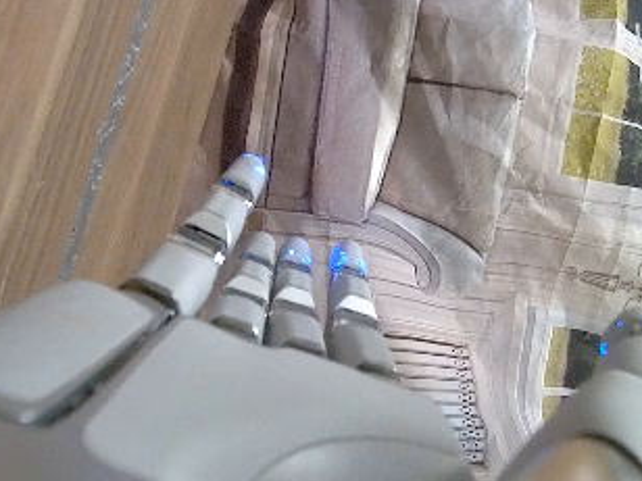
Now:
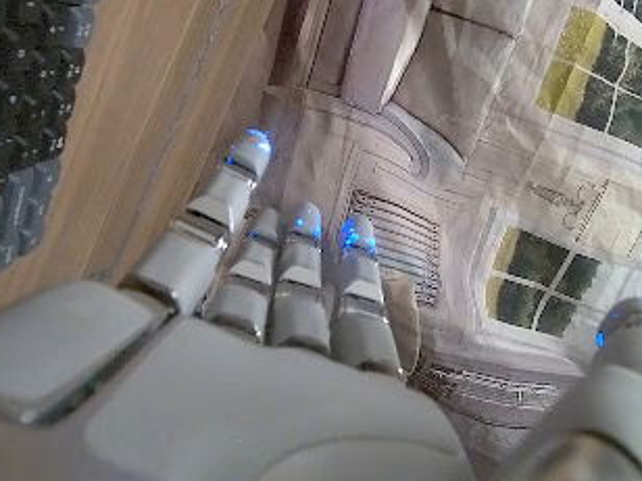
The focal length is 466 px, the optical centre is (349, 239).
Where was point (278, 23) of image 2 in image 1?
[217, 134]
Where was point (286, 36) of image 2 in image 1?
[229, 148]
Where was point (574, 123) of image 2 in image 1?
[615, 187]
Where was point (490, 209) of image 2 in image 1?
[528, 310]
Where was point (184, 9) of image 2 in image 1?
out of view
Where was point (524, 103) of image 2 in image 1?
[547, 172]
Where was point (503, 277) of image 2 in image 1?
[560, 394]
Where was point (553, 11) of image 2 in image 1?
[561, 56]
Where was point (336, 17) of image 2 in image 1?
[291, 112]
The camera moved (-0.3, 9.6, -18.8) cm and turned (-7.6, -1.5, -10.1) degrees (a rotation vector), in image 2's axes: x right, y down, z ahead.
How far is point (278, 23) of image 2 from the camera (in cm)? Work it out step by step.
In image 1: (217, 134)
Lens distortion: small, but non-square pixels can throw off triangulation
Depth by eye ≈ 73.5 cm
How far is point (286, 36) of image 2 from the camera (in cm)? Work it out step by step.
In image 1: (229, 148)
Lens distortion: small, but non-square pixels can throw off triangulation
Depth by eye ≈ 73.1 cm
